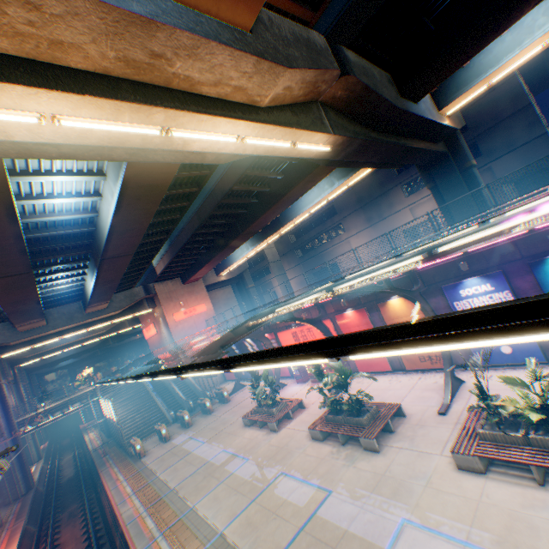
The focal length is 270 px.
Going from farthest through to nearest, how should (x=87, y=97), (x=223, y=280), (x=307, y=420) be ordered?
(x=223, y=280), (x=307, y=420), (x=87, y=97)

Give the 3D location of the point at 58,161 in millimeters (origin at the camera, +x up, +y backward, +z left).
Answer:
(4459, -10852, 8529)

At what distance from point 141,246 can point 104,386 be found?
1962cm

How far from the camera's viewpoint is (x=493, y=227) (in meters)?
3.92

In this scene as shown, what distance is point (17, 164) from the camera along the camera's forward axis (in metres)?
10.0

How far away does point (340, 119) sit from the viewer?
11.8 meters

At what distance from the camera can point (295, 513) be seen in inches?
380

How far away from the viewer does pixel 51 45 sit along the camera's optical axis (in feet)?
16.6

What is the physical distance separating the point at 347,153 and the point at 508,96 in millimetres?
24396

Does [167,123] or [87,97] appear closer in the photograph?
[87,97]

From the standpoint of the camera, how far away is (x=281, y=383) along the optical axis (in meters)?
24.0

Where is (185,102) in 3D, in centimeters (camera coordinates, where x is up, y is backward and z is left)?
(440, -703, 227)

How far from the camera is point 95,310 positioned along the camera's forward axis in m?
30.5

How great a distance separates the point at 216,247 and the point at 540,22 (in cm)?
2580

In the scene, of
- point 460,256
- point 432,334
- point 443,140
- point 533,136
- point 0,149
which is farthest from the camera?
point 533,136

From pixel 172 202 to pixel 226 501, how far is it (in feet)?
53.2

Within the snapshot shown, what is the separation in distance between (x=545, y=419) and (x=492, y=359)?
261 inches

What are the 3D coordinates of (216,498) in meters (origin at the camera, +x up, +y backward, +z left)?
(-10.06, -12.30, 2.60)

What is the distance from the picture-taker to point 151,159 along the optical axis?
907cm

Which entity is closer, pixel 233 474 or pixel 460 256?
pixel 460 256

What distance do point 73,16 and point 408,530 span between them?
45.2ft

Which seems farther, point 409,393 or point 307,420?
point 307,420

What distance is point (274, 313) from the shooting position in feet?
26.7
